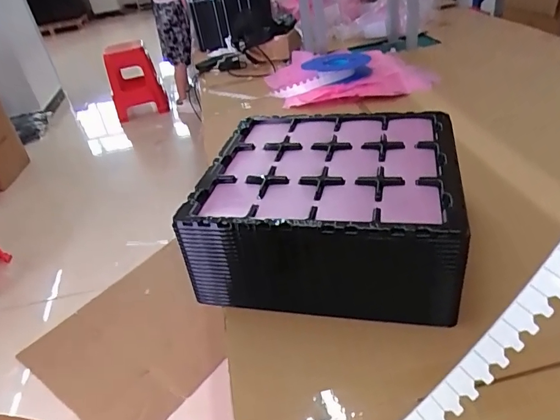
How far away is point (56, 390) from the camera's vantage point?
5.089 ft

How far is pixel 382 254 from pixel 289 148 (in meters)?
0.273

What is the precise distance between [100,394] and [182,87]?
6.116ft

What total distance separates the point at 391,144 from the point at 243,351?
39.9 centimetres

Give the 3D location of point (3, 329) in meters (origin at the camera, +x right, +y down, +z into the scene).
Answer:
(-1.078, 0.464, 1.703)

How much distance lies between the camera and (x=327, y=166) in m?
0.682

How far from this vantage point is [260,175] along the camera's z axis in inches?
26.06

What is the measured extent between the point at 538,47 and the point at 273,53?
850 mm

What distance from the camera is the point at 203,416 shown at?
1389 millimetres

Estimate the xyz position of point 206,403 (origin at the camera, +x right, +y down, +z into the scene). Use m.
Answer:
(-0.239, 0.624, 1.413)

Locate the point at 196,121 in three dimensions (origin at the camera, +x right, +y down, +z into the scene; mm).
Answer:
(-501, -528, 2614)

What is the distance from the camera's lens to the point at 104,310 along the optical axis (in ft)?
5.677

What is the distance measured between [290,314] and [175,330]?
1186mm

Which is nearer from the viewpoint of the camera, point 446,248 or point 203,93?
point 446,248

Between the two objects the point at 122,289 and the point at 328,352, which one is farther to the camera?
the point at 122,289

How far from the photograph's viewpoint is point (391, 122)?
75.6 cm

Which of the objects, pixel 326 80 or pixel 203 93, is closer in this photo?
pixel 326 80

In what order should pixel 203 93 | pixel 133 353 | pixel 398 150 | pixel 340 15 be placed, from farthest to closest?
pixel 340 15 > pixel 133 353 > pixel 203 93 > pixel 398 150

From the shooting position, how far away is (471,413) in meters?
0.466

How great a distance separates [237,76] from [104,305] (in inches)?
40.74

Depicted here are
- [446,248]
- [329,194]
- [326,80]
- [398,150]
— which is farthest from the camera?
[326,80]

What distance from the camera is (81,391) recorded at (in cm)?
156.1

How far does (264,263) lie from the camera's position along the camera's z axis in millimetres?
604
